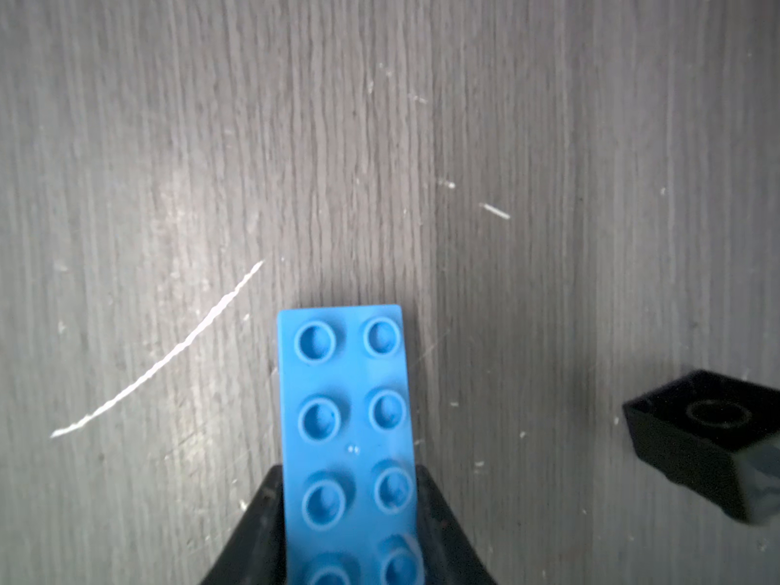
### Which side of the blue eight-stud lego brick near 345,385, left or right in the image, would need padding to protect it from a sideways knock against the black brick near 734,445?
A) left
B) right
B)

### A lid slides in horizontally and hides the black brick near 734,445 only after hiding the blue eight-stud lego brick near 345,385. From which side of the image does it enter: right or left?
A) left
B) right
A)

